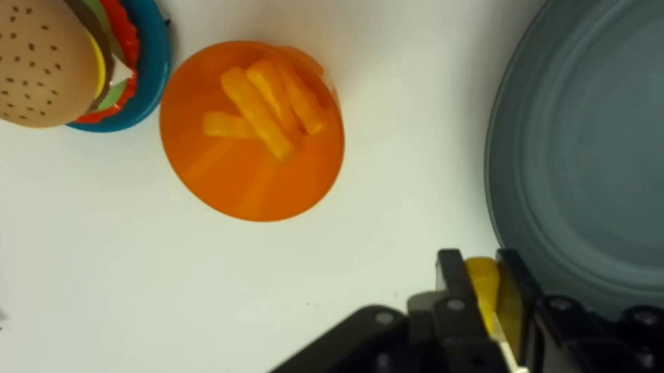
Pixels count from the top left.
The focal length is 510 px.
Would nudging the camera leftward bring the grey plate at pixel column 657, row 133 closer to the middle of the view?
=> No.
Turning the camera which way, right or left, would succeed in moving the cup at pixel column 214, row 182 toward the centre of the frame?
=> Left.
